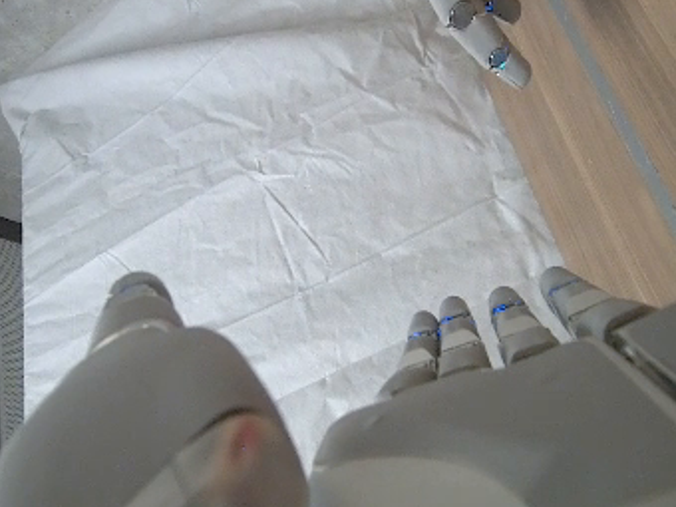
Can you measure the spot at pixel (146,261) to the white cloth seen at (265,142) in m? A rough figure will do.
About 0.26 metres
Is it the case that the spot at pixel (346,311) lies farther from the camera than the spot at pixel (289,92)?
No
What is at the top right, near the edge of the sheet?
It is part of another grey robotic hand, with its fingers showing.
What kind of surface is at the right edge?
A wood-look surface
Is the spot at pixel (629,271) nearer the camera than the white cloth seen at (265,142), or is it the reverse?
The spot at pixel (629,271)
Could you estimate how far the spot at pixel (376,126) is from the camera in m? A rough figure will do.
About 0.63 metres
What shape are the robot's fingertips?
Rounded
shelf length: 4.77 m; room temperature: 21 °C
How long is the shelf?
4.77 m
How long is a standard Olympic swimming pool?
A standard Olympic swimming pool is 50 metres long.
